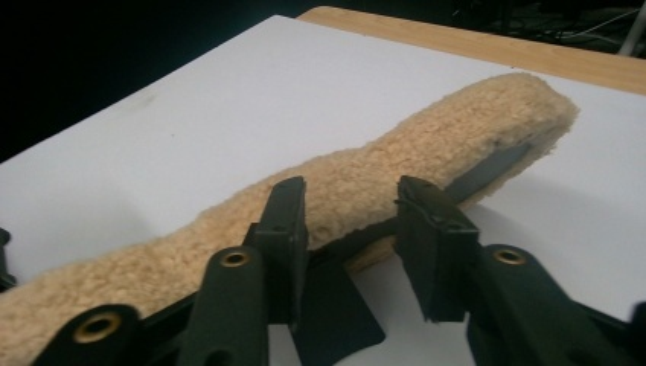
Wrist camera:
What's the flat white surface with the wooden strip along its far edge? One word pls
Table

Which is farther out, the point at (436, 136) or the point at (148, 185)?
the point at (148, 185)

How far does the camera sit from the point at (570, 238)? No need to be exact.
approximately 22cm

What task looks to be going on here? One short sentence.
A gripper is reaching for or grasping a long, fuzzy tan item.

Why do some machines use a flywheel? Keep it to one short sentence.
It stores rotational energy and smooths out changes in speed.

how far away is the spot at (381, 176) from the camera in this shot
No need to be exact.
approximately 14cm

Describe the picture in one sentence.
A close-up of black gripper fingers around a long, fuzzy tan object with a grey inside, lying on a white surface with a wood-coloured strip at the far side.

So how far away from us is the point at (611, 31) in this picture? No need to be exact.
approximately 167cm

